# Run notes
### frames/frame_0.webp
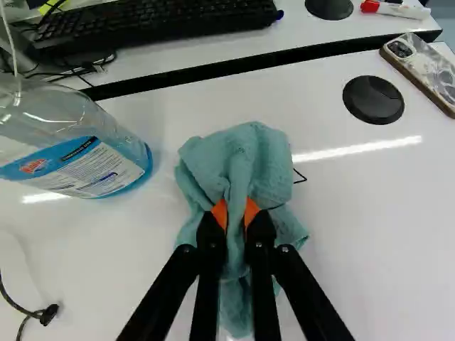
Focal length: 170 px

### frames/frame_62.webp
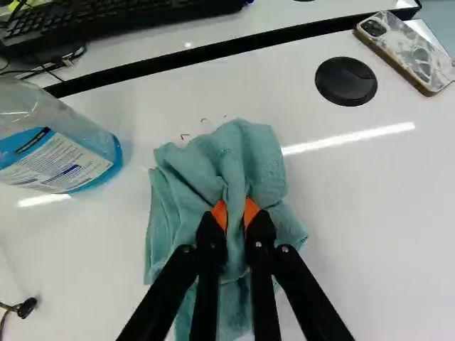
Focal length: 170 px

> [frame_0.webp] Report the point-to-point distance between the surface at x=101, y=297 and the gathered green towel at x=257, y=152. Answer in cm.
24.7 cm
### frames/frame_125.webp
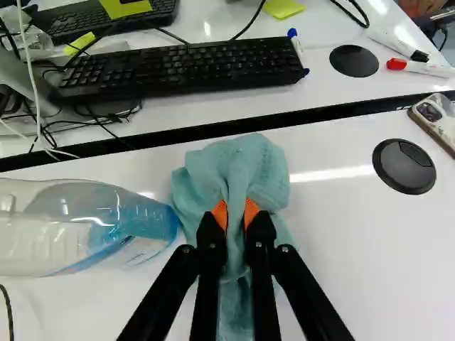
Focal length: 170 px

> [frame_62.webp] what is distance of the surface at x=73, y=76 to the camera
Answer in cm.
28.1 cm
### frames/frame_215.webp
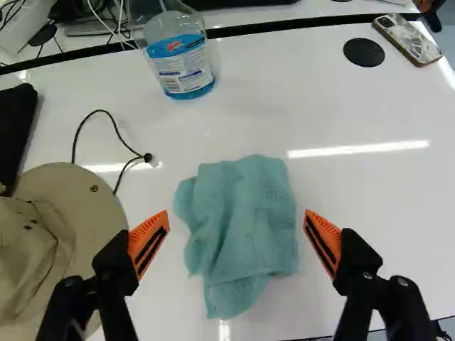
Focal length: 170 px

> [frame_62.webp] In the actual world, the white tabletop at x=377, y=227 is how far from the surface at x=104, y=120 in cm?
40.2 cm
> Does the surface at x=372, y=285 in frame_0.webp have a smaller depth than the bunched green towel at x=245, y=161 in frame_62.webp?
No
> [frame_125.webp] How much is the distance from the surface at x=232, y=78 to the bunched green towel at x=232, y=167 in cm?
20.6 cm
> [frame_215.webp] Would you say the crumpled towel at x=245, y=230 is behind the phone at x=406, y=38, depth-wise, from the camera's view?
No
